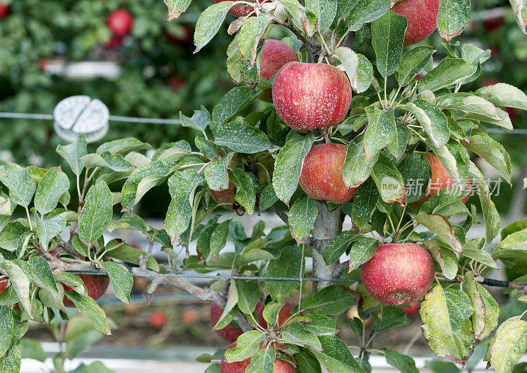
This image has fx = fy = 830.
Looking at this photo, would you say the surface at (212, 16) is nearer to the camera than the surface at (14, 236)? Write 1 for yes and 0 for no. 1
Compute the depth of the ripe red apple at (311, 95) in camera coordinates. Approximately 80.4 centimetres.
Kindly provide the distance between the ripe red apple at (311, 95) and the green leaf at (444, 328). Approximately 28.3 centimetres.
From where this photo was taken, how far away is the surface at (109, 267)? Approximately 90.2 centimetres.
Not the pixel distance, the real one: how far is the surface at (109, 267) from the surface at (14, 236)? Approximately 11.3 centimetres.
